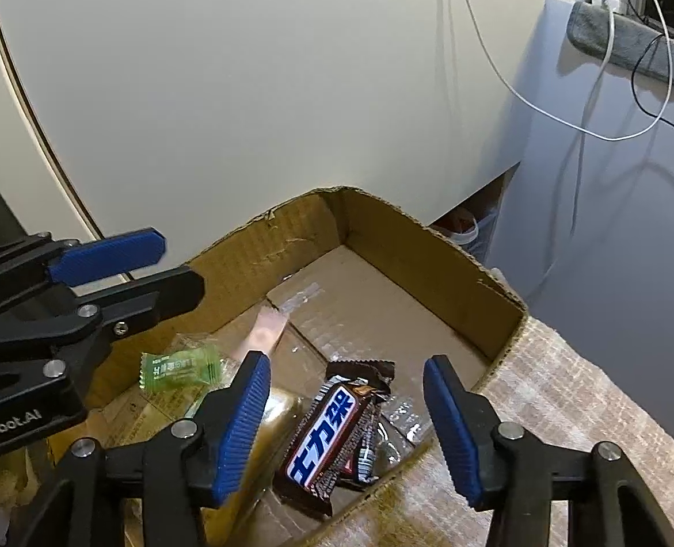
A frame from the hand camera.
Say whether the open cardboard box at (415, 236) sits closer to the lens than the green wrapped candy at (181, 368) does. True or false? False
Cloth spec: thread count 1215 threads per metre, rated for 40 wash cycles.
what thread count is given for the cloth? The cloth's thread count is given as 1215 threads per metre.
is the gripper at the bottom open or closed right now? The gripper is open, with a wide gap between its fingers.
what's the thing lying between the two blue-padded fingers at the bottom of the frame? It's a chocolate bar in a dark brown wrapper with white Chinese lettering on a blue panel.
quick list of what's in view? gripper fingers, box, wrapped snacks, cloth, cables, pale panel
